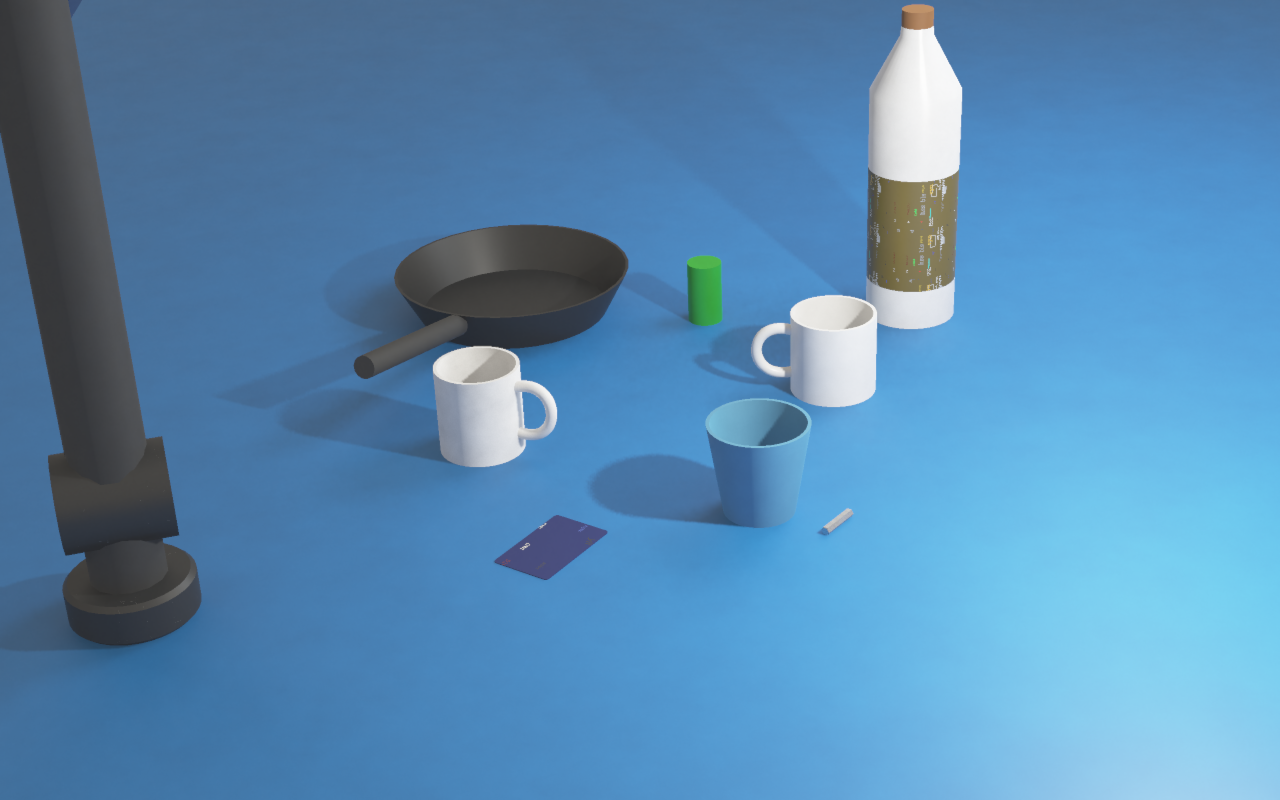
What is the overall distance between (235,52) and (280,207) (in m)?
0.666

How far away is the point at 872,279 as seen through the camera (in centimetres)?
190.5

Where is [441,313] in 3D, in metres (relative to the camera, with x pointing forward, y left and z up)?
(1.874, 0.194, 0.085)

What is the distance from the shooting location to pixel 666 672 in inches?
55.05

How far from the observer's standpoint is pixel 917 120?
180.3cm

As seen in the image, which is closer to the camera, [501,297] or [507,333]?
[507,333]

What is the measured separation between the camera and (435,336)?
5.954 feet

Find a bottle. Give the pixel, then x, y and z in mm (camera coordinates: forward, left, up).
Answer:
[913, 179], at (1830, -261, 210)

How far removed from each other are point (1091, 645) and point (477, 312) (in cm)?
79.7

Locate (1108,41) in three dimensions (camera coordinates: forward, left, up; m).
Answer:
(2.723, -0.665, 0.509)

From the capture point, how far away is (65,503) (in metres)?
1.405

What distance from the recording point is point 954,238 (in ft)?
6.181

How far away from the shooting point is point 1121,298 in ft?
6.386

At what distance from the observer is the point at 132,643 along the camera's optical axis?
4.769 ft

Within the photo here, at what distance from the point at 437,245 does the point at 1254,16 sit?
1.411 m

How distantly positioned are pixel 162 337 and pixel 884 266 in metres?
0.733

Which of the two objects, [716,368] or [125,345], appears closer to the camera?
[125,345]

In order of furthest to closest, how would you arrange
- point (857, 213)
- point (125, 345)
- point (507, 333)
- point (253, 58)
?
point (253, 58) → point (857, 213) → point (507, 333) → point (125, 345)
